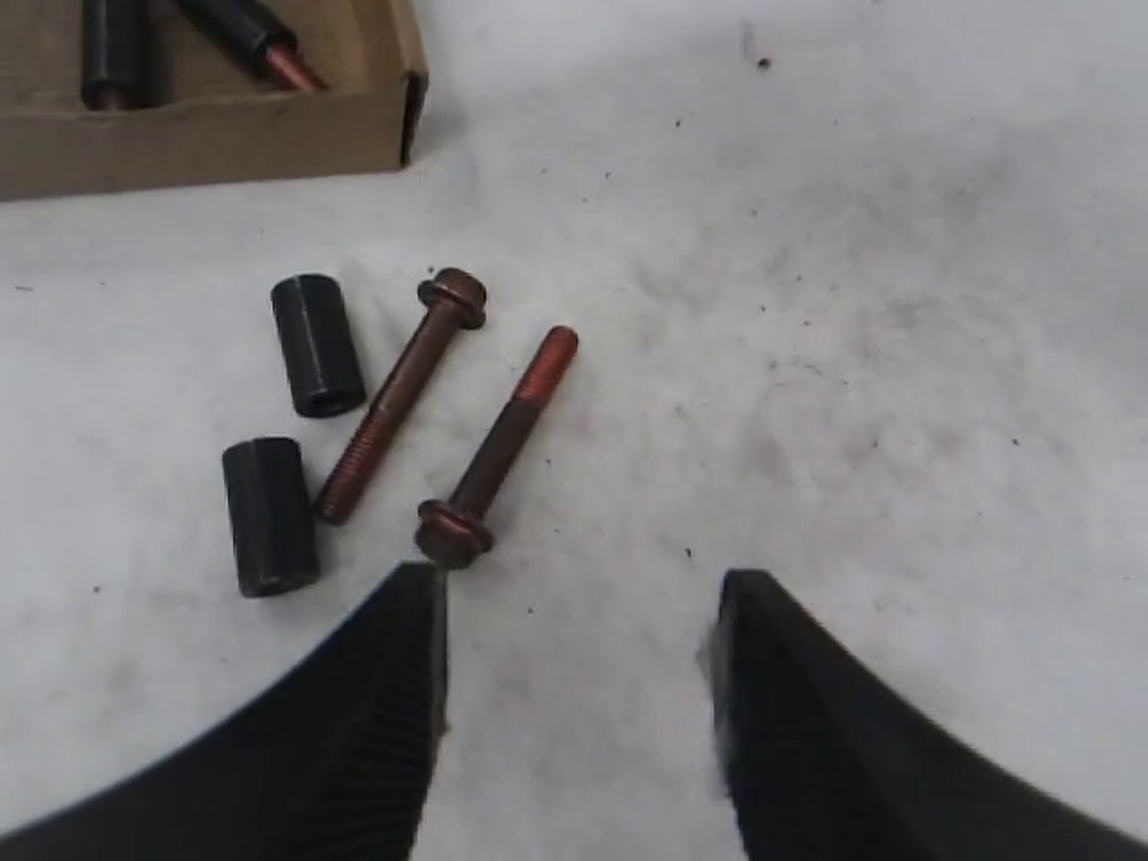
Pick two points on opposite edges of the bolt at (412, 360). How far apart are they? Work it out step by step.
Actual size ≈ 6.9 cm
Opposite edges: (316, 500), (470, 277)
Size in the image = √((470 - 316)² + (500 - 277)²) = 271 px
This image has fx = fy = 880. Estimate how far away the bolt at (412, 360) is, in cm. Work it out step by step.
Depth = focal length · actual size / size in the image = 880 · 6.9 / 271 = 22.4 cm
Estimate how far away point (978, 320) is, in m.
0.286
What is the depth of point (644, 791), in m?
0.209
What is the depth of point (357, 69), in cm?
26.4
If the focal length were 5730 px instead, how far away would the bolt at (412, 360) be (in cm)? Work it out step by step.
Depth = focal length · actual size / size in the image = 5730 · 6.9 / 271 = 145.9 cm
